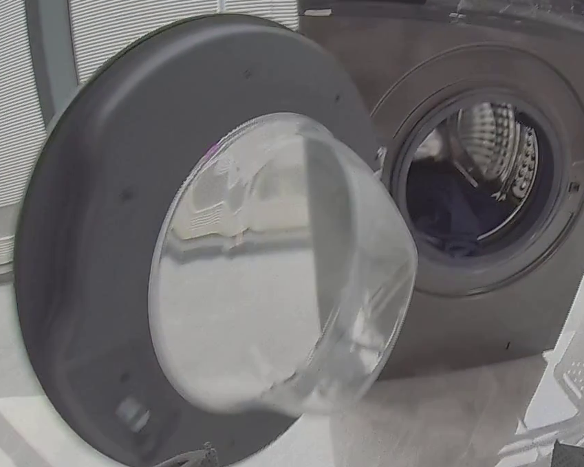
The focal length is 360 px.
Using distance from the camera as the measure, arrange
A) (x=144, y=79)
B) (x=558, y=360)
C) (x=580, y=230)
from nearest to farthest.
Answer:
1. (x=144, y=79)
2. (x=580, y=230)
3. (x=558, y=360)

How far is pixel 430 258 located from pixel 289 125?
0.40 m

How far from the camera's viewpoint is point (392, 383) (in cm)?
74.2

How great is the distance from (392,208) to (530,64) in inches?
13.68

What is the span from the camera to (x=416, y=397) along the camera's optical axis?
0.70 meters

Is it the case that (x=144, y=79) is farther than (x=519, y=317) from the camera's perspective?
No

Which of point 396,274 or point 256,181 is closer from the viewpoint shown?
point 256,181

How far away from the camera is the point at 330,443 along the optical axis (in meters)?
0.63

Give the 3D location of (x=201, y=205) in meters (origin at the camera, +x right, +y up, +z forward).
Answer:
(-0.065, 0.020, 0.258)

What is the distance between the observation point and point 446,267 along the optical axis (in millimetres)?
606

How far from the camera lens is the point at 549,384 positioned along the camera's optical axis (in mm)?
642

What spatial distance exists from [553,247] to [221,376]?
64.6 centimetres

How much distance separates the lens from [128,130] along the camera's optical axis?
0.20m

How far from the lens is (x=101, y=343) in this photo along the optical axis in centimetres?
21.4

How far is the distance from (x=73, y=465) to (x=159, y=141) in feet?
2.58

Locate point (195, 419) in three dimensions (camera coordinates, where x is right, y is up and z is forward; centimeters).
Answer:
(-9.0, -15.6, 28.6)

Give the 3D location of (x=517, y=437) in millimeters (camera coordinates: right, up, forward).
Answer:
(442, -414, 551)

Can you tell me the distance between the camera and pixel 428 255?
1.973 ft

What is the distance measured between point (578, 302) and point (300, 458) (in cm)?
96.6

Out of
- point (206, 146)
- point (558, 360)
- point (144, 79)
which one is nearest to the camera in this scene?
point (144, 79)

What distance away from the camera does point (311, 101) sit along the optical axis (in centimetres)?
33.1

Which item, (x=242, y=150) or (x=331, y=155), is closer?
(x=242, y=150)

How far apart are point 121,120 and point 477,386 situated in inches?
32.33
